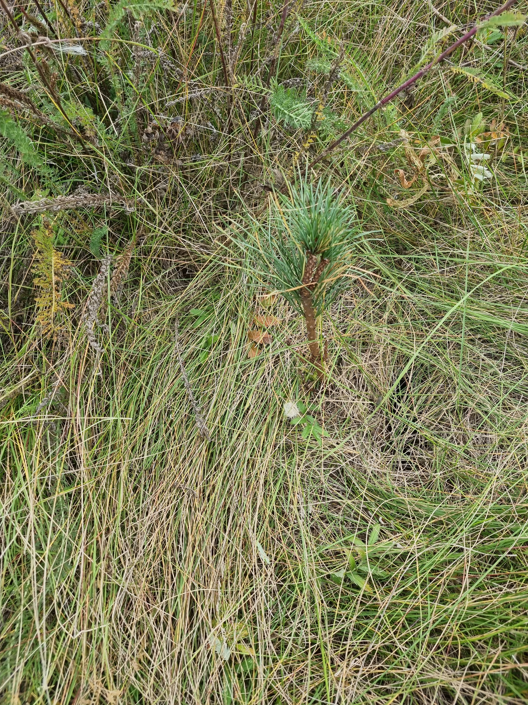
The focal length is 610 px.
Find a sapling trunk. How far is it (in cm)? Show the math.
Pixel: (310, 309)
Edges: (310, 252), (320, 379)
Size in pixels = sqrt((320 - 310)^2 + (379 - 252)^2) = 127 px
True size ≈ 13.1 cm
Depth = focal length * true size / size in pixels = 610 * 13.1 / 127 = 62.9 cm
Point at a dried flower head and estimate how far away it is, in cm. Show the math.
Pixel: (96, 302)
Edges: (90, 345), (107, 254)
Size in pixels = sqrt((107 - 90)^2 + (345 - 254)^2) = 93 px
True size ≈ 10.4 cm
Depth = focal length * true size / size in pixels = 610 * 10.4 / 93 = 68.2 cm
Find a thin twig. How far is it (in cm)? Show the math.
Pixel: (189, 392)
Edges: (176, 318), (207, 440)
Size in pixels = sqrt((207 - 176)^2 + (440 - 318)^2) = 126 px
True size ≈ 14.1 cm
Depth = focal length * true size / size in pixels = 610 * 14.1 / 126 = 68.3 cm
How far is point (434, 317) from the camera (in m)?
0.778
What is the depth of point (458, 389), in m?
0.731
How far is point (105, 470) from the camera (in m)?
0.690
